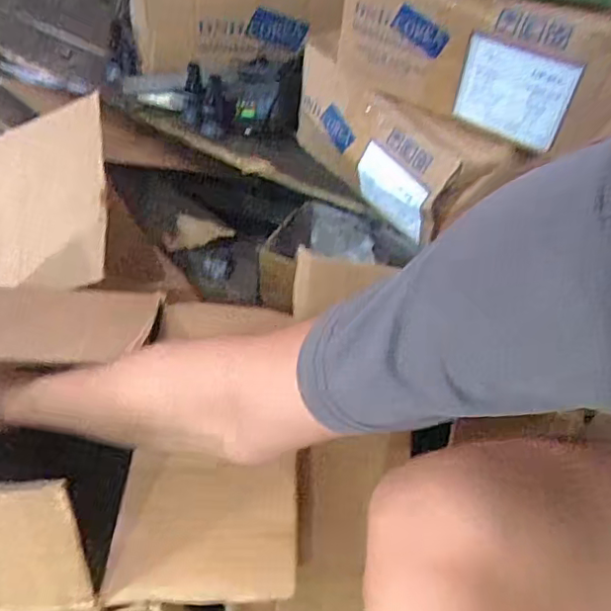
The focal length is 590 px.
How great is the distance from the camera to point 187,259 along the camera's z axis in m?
0.793

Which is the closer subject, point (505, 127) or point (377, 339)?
point (377, 339)

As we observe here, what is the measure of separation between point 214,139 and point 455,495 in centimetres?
55.9

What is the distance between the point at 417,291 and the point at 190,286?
56.2cm

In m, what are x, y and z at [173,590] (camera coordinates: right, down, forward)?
(-0.093, 0.202, 0.419)

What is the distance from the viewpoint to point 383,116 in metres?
0.621

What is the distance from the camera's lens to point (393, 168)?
0.613 m

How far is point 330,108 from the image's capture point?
2.191 ft

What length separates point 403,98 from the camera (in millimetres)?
603

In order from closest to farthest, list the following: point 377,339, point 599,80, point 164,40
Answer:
point 377,339
point 599,80
point 164,40

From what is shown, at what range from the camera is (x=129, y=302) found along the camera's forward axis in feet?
1.965

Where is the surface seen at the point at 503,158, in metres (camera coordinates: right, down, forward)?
(0.190, -0.141, 0.568)

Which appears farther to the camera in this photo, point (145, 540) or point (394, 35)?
point (394, 35)

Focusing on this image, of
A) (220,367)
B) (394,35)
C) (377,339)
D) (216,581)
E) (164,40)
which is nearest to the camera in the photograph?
(377,339)

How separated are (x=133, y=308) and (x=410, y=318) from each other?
1.223 ft

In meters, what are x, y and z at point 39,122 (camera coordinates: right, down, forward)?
(-0.337, -0.232, 0.748)

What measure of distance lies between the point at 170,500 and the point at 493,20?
477 mm

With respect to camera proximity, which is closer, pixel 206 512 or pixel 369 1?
pixel 206 512

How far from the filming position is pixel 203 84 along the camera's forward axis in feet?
2.442

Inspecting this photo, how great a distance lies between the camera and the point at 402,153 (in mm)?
611

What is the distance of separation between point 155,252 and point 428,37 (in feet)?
1.377

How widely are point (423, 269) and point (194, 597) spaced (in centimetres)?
28.8

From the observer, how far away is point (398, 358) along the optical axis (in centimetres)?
29.5
